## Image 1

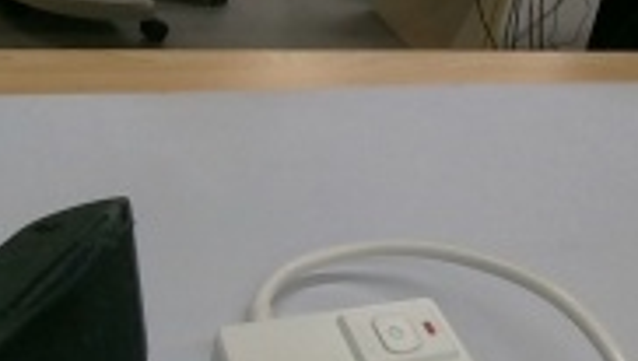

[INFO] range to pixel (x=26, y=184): 358 millimeters
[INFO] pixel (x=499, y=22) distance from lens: 1819 millimeters
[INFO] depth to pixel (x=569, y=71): 624 millimeters
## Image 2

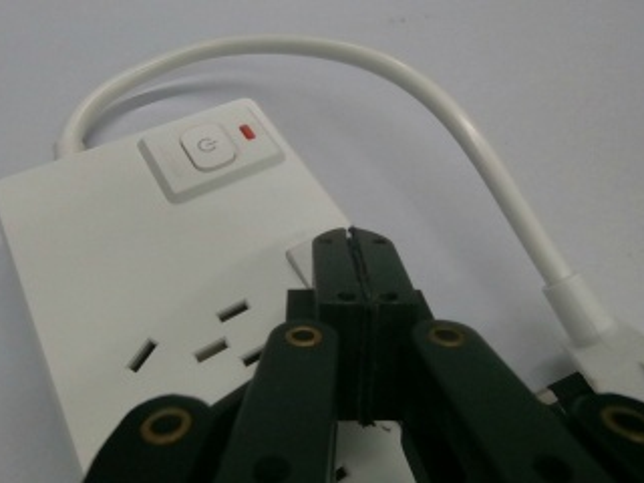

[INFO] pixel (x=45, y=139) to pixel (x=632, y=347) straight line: 199 millimeters
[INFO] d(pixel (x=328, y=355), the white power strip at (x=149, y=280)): 63 millimeters
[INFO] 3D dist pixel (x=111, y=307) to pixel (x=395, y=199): 105 millimeters
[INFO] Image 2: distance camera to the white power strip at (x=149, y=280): 110 millimeters
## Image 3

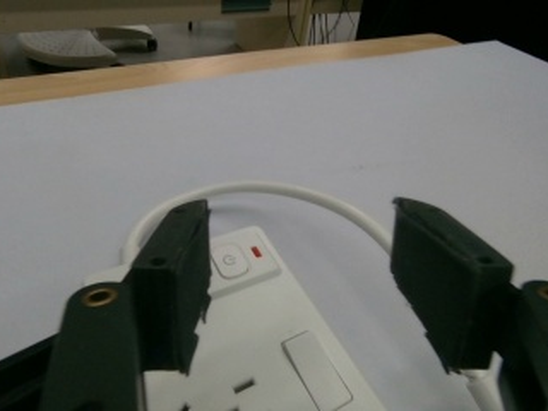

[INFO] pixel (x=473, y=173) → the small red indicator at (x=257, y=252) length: 209 millimeters
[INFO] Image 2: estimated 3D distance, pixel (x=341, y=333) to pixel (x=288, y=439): 29 millimeters
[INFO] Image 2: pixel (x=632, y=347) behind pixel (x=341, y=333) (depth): 30 millimeters
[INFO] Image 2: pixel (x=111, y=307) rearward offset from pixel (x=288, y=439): 54 millimeters
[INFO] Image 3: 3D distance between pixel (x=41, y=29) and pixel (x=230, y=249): 1329 millimeters
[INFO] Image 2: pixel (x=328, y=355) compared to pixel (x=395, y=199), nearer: pixel (x=328, y=355)
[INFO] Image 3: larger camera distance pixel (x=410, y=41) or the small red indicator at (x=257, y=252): pixel (x=410, y=41)
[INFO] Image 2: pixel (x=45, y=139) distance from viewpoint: 162 millimeters
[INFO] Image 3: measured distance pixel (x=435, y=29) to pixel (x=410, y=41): 660 millimeters
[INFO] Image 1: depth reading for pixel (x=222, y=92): 459 millimeters
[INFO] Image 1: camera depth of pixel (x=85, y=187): 363 millimeters
